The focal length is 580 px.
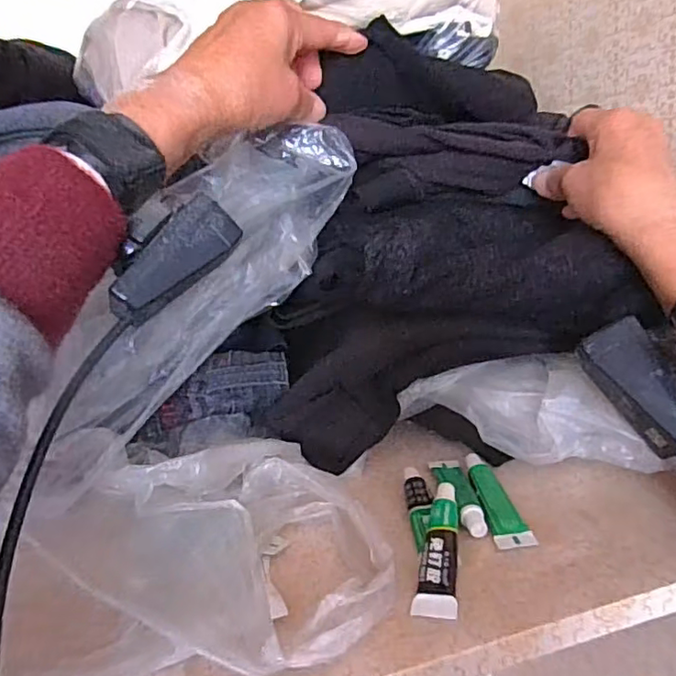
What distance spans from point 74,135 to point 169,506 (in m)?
0.17

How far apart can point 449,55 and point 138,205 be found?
0.879 ft

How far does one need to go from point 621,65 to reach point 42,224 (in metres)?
0.43

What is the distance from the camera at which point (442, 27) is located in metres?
0.40

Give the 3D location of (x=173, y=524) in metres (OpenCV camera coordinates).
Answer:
(-0.087, 0.098, 0.308)

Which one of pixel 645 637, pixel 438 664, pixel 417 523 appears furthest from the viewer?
pixel 645 637

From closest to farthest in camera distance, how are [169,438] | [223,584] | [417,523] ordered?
[223,584]
[417,523]
[169,438]

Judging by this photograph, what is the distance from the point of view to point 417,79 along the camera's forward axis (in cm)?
41.1

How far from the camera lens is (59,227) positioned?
21.8cm

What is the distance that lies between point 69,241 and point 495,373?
245mm

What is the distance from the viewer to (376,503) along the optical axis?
0.33m

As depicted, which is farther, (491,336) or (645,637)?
(645,637)

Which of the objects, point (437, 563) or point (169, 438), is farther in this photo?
point (169, 438)

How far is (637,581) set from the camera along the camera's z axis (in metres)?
0.26

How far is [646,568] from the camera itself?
26.2cm

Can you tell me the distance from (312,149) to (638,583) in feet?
0.98

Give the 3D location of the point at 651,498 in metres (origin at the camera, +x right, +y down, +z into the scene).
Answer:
(0.165, 0.084, 0.308)

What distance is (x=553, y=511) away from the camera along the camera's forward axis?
1.003 ft

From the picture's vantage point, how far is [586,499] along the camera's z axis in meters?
0.31

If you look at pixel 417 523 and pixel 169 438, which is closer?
pixel 417 523

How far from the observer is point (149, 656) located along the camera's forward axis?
24.0 cm

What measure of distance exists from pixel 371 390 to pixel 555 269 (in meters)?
0.13

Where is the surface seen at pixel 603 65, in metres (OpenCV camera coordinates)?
(0.210, -0.215, 0.455)
